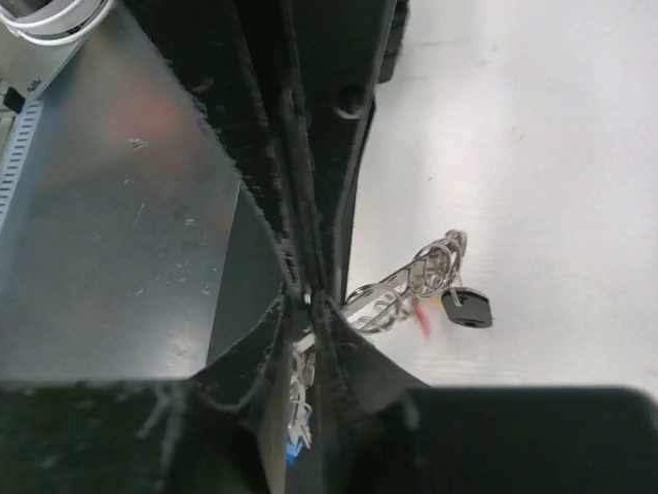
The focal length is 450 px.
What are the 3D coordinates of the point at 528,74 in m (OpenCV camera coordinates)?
(0.185, -0.160, 0.420)

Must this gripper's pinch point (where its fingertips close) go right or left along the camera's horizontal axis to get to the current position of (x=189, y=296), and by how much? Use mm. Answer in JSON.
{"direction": "left", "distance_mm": 132}

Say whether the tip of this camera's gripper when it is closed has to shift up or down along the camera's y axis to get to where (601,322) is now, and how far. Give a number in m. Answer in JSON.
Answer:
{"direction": "down", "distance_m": 0.037}

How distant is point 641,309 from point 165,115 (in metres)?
0.514

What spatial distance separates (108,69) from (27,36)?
0.384 ft

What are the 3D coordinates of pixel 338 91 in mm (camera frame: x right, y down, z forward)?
(2, -36, 103)

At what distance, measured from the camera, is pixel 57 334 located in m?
0.469

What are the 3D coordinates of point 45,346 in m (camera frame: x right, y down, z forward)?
(-0.311, 0.109, 0.468)

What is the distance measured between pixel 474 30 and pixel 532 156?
15.4 cm

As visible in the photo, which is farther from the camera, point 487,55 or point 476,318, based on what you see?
point 487,55

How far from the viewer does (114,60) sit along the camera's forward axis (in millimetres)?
589

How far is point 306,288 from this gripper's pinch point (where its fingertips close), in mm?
5

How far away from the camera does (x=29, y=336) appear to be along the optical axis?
1.572ft

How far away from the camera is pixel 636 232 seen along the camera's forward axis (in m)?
0.353

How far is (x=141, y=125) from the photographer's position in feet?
1.757

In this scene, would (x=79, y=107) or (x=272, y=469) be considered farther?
(x=79, y=107)

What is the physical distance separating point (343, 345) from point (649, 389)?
32.2 centimetres

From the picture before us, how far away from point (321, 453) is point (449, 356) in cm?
13.1

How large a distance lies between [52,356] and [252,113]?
0.478m

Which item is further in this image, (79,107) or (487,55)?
(79,107)

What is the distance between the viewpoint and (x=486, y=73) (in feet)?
1.419

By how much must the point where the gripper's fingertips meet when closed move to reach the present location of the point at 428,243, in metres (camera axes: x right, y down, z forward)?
(0.095, -0.022, 0.245)

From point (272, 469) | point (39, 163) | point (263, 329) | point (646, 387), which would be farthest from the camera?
point (39, 163)

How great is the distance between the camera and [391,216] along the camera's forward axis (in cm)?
41.1

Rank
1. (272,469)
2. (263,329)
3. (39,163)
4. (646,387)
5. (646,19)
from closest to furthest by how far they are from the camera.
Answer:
(272,469) → (263,329) → (646,387) → (646,19) → (39,163)

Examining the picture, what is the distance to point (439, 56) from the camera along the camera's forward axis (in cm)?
45.3

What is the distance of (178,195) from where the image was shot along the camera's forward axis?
48.5cm
